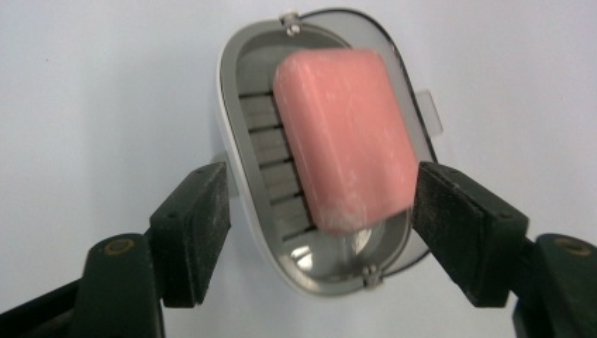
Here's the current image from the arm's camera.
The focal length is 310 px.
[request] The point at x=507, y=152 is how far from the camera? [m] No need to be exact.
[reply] Looks like 0.19 metres.
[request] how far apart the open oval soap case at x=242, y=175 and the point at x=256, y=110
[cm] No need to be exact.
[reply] 4 centimetres
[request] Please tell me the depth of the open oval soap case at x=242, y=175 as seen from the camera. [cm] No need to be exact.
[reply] The depth is 11 centimetres.
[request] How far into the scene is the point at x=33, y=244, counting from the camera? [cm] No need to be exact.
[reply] That's 17 centimetres.
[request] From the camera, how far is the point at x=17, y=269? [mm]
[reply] It's roughly 172 millimetres from the lens.
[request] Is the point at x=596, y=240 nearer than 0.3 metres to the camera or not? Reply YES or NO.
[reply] YES
